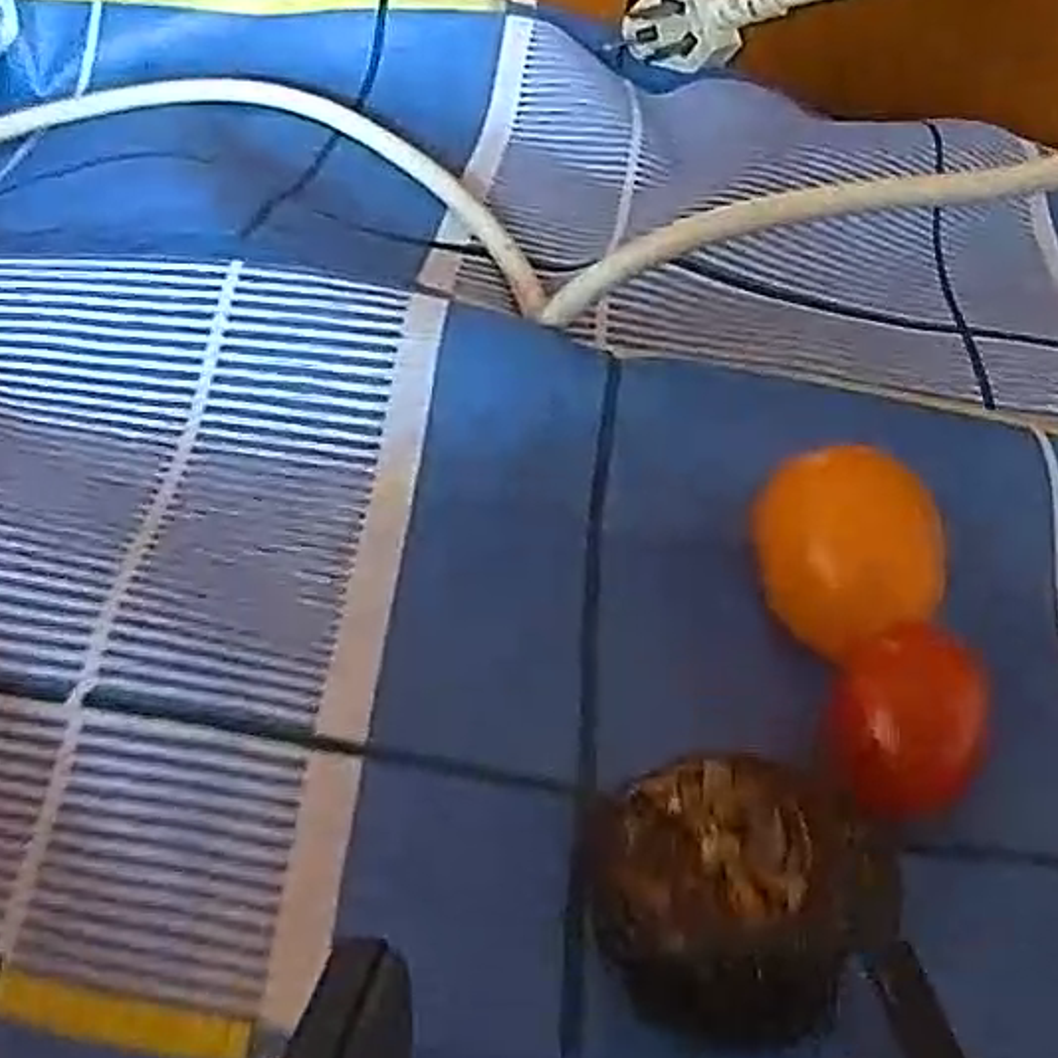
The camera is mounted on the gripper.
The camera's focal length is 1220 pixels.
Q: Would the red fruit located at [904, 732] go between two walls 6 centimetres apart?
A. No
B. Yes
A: B. Yes
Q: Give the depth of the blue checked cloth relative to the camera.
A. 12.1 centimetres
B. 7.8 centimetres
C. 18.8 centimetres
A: C. 18.8 centimetres
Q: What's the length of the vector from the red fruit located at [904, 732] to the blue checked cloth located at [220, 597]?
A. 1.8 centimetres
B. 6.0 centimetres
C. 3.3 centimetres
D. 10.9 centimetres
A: D. 10.9 centimetres
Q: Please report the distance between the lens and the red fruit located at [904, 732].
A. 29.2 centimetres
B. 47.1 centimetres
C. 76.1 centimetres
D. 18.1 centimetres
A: D. 18.1 centimetres
